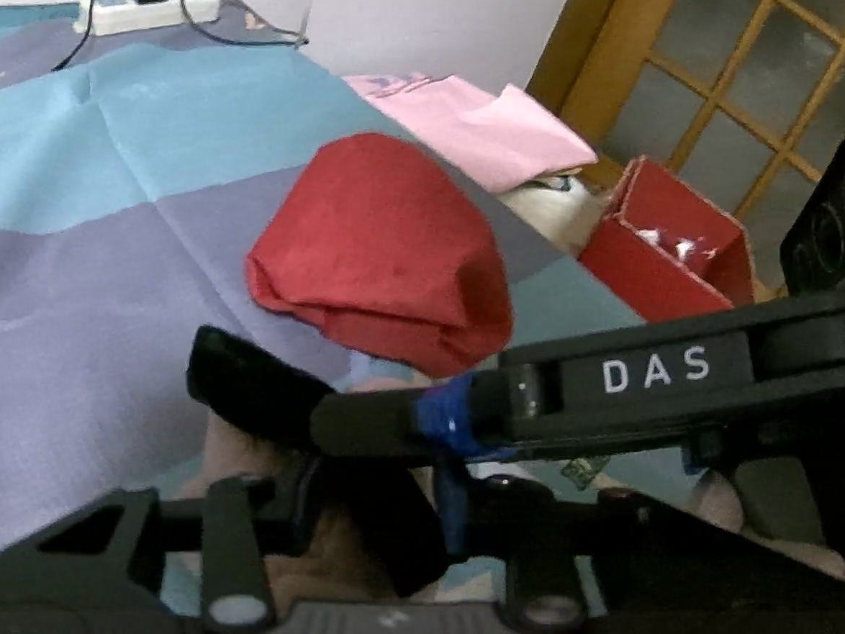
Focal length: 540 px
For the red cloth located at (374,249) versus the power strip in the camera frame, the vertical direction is down.
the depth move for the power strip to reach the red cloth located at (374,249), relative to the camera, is closer
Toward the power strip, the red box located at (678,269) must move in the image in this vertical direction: up.
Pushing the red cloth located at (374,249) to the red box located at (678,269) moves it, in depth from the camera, farther
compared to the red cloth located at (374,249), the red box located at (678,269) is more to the right in this shot.
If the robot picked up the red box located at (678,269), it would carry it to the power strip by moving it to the left in the frame.
